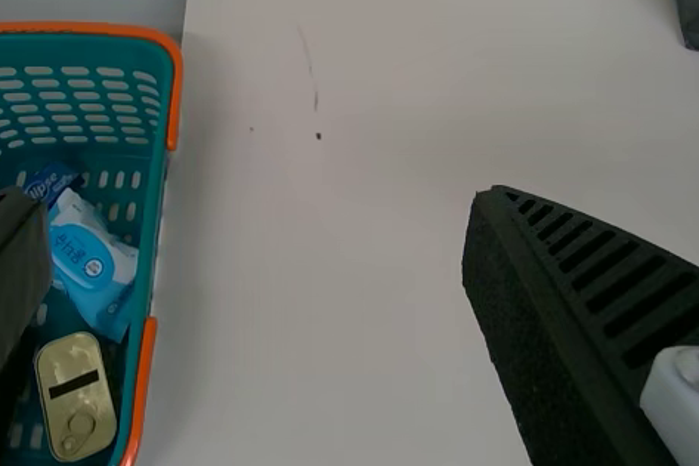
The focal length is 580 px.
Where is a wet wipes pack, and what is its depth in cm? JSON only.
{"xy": [95, 265], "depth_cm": 52.9}
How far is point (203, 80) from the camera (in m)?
0.522
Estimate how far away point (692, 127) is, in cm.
50.8
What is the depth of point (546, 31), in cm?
55.4
